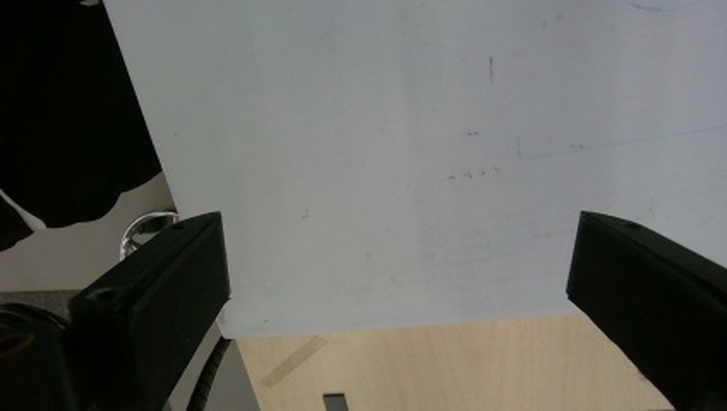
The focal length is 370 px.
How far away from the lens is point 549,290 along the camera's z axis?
0.267 m

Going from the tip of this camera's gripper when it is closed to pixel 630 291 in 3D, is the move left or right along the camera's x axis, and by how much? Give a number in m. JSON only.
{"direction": "right", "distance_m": 0.047}

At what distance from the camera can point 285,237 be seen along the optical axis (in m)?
0.276

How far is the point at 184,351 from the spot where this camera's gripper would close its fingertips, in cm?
6.3

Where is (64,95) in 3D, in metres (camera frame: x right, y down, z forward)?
(-0.304, -0.112, 0.377)

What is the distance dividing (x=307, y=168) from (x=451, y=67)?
0.113 m

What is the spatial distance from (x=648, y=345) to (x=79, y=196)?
1.619 ft

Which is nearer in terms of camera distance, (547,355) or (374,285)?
(374,285)

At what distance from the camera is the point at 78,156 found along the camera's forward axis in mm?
390

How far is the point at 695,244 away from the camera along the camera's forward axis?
0.244 m

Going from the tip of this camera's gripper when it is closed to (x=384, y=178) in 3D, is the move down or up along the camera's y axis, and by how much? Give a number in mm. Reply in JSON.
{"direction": "up", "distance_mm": 24}

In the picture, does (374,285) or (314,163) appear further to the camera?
(374,285)

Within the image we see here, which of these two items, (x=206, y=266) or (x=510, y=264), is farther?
(x=510, y=264)

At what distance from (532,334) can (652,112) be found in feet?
0.595

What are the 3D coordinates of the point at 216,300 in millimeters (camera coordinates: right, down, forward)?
(-35, 23, 90)

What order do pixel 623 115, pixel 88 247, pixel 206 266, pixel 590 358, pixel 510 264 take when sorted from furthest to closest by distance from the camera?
pixel 88 247
pixel 590 358
pixel 510 264
pixel 623 115
pixel 206 266

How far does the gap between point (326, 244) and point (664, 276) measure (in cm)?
22.1

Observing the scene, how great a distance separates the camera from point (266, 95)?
24.3 centimetres

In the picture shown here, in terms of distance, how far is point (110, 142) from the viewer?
0.399 m

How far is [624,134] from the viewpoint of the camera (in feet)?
0.745

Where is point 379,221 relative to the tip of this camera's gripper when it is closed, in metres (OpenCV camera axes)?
(0.003, 0.005, 0.151)

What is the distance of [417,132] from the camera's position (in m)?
0.240

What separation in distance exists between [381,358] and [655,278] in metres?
0.282

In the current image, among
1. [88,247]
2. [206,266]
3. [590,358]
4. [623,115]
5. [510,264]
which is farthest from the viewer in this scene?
[88,247]

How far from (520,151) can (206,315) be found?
0.698 feet

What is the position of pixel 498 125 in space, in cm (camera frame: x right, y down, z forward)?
(8.5, -5.0, 23.4)

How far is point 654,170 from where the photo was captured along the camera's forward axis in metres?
0.232
